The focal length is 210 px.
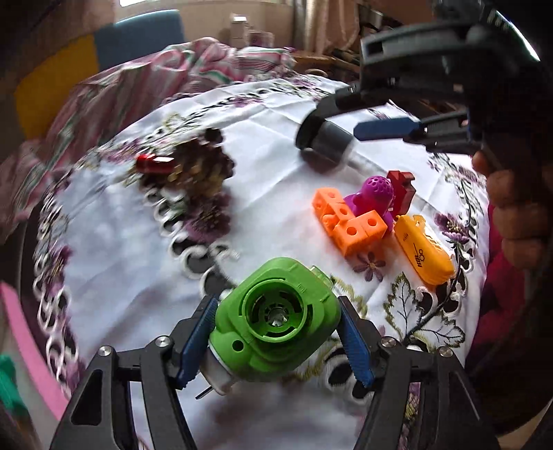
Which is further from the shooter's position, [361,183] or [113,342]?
[361,183]

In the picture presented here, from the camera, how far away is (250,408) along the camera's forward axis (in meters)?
0.101

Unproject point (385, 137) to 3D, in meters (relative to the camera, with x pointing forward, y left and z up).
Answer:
(0.139, -0.090, 0.084)

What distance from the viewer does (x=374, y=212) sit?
0.529 ft

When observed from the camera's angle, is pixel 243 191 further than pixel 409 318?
Yes

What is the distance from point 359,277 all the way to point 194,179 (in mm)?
159

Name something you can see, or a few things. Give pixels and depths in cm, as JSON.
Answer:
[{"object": "orange submarine toy", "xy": [423, 253], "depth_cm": 14.5}, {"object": "red block", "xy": [401, 187], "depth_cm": 17.0}]

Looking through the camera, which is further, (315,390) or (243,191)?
(243,191)

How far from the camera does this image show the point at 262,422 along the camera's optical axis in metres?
0.095

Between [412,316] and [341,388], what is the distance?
0.260 feet

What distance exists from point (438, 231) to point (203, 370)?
0.249m

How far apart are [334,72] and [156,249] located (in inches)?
69.65

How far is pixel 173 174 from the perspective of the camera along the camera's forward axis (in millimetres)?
169

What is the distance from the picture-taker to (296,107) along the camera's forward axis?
331 mm

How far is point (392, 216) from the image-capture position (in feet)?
0.601

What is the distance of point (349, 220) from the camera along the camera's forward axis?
162 millimetres

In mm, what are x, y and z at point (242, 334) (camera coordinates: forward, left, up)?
(84, 13, -39)

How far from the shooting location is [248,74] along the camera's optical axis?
40.6cm
